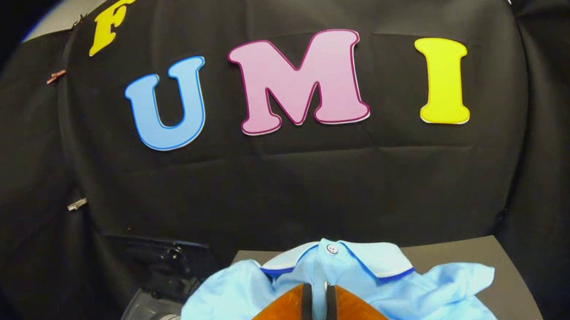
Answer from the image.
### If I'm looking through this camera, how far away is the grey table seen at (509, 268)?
Approximately 0.377 m.

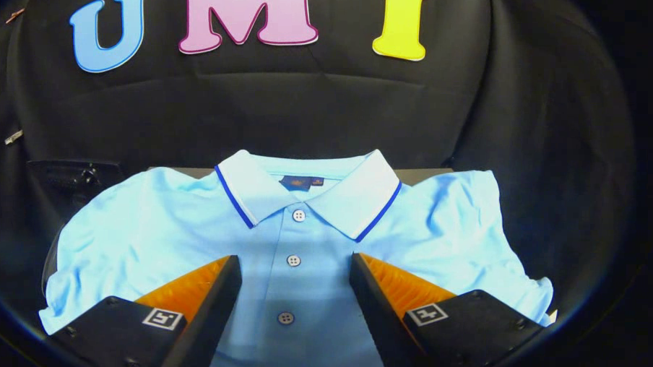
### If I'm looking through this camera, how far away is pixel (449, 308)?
Approximately 0.074 m.

